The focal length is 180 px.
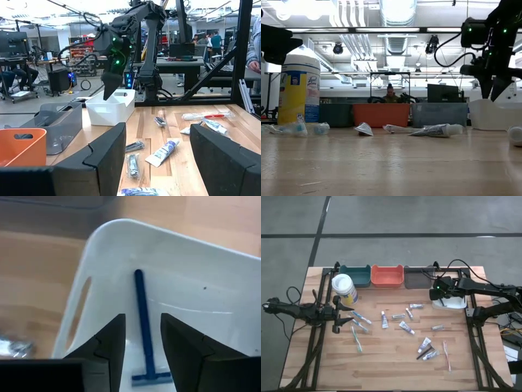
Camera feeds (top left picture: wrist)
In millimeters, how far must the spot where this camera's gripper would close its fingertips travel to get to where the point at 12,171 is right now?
83

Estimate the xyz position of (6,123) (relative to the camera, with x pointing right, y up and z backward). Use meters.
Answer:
(-1.590, -0.327, -2.358)

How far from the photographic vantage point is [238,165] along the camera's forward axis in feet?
0.192

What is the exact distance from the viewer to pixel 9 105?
2946mm

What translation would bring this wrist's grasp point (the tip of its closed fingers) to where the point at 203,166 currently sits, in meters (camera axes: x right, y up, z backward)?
(0.019, -0.014, 0.023)

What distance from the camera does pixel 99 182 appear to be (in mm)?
61

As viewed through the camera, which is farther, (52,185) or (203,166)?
(203,166)

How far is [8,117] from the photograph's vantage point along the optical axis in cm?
251.5

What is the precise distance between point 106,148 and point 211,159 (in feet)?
0.156

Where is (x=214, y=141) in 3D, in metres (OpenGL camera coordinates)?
(0.038, -0.020, -0.077)

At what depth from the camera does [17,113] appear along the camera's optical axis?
2.629 meters

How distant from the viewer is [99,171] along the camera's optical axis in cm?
6.1

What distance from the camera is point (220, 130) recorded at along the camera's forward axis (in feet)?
1.254

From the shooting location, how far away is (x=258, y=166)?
0.180ft

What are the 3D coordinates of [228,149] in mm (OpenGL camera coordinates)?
(40, -21, -69)

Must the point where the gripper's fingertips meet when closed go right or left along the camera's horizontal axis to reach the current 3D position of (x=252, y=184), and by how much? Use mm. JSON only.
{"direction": "right", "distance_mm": 21}

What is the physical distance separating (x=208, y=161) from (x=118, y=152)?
0.043 metres

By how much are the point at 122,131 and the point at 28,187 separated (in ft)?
0.191

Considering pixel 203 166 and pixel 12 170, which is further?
pixel 203 166

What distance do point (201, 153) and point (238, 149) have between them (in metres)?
0.022

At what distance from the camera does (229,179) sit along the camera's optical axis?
0.064 metres
